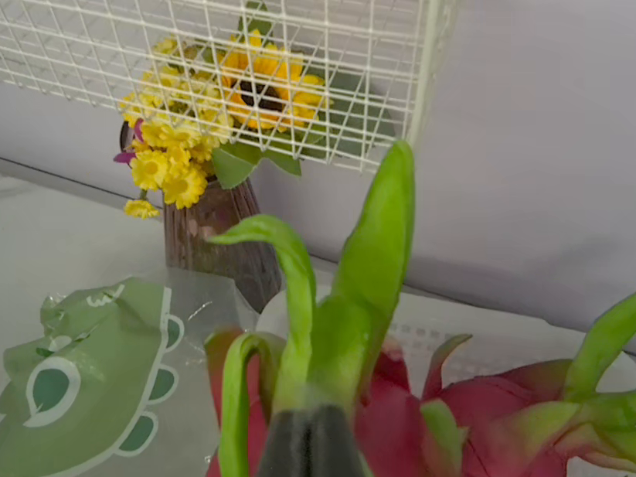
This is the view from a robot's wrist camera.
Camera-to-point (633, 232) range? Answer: 401 millimetres
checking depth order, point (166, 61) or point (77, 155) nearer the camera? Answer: point (166, 61)
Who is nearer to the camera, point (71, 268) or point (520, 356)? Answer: point (520, 356)
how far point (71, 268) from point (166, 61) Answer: 316 millimetres
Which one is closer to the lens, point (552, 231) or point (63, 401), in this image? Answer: point (63, 401)
